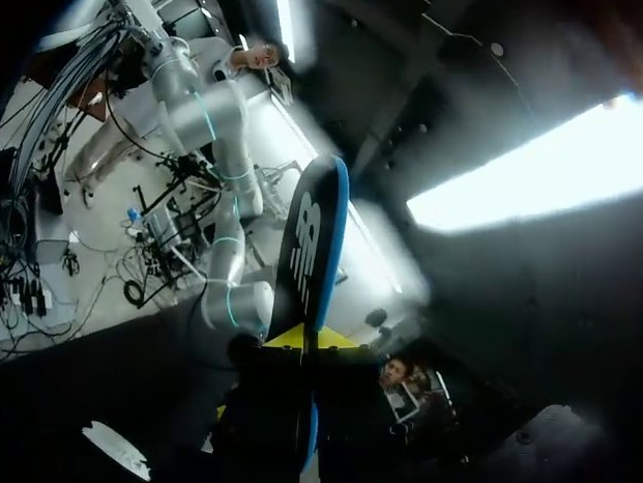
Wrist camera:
Which lies at a shorter distance from the camera: the spot at pixel (478, 371) or the spot at pixel (153, 167)?
Answer:
the spot at pixel (153, 167)
Please report the distance between the lens and the spot at pixel (455, 237). (Unit: feet)
Answer:
10.4 feet
How far do you reckon the spot at pixel (261, 140) is from the spot at pixel (402, 122), in feet?
Answer:
12.1 feet
Please determine how far apart the spot at pixel (455, 237) and the spot at pixel (478, 371) are. (Unit: feet)
Answer:
8.3 feet
